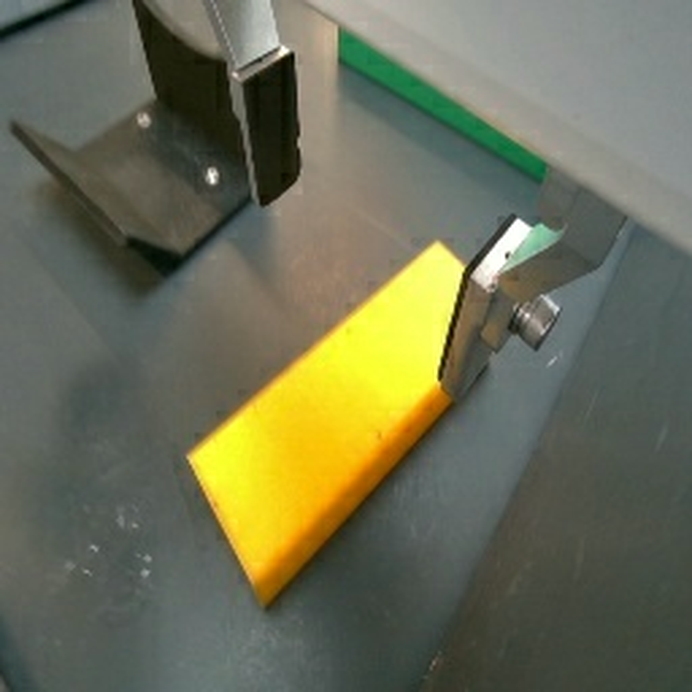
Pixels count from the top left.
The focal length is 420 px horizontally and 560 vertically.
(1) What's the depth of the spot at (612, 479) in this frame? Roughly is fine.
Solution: 16 centimetres.
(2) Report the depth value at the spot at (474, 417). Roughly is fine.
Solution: 22 centimetres.
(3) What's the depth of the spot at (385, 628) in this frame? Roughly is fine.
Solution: 17 centimetres.
